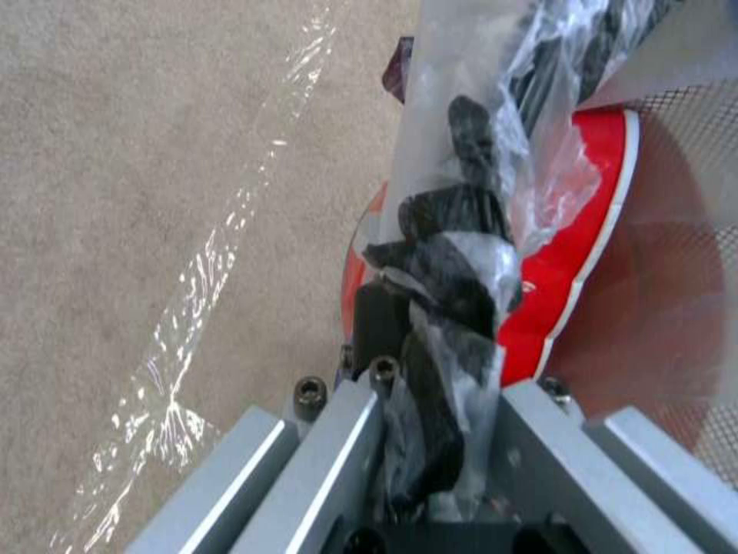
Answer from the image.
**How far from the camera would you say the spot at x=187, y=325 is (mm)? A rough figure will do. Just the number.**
381

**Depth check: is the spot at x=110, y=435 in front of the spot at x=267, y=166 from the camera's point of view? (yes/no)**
Yes.

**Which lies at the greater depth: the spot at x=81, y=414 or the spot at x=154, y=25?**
spot at x=154, y=25

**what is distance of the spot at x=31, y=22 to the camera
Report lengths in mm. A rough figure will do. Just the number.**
397

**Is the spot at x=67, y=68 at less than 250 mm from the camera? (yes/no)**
No.

